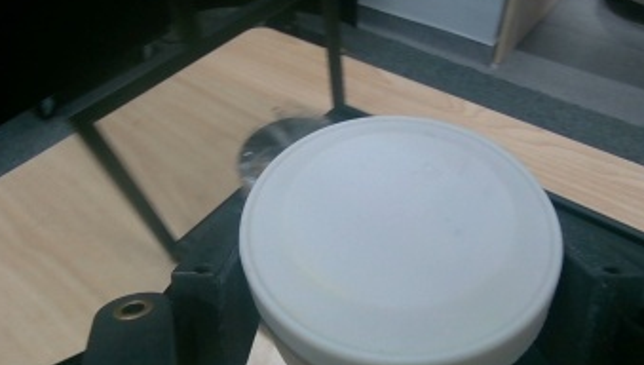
[request] Depth reading at point [230, 352], in centimetres? Roughly is fine. Digits only.
[reply] 8
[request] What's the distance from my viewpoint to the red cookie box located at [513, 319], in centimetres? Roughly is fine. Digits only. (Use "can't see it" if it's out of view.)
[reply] can't see it
[request] Check whether the camera can see a white-lidded round jar. Return a boolean.
[reply] True
[request] Where along the depth axis is point [403, 345], counting from the camera, in centimetres? Roughly is fine. Digits only.
[reply] 7
